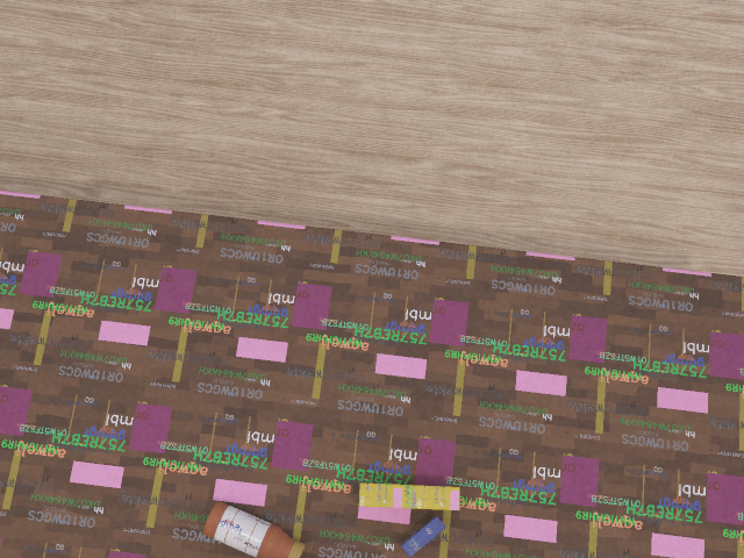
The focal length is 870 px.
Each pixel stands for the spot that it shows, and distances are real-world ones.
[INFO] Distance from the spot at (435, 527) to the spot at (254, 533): 22cm
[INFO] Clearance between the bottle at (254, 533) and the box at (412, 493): 8cm
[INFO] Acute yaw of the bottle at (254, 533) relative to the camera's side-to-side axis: 22 deg
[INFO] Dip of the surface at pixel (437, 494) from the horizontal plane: 0 deg
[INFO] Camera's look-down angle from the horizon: 76 deg
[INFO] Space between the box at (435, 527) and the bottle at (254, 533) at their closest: 12cm
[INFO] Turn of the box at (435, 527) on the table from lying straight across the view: 38 deg
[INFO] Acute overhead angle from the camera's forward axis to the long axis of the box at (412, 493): 88 deg
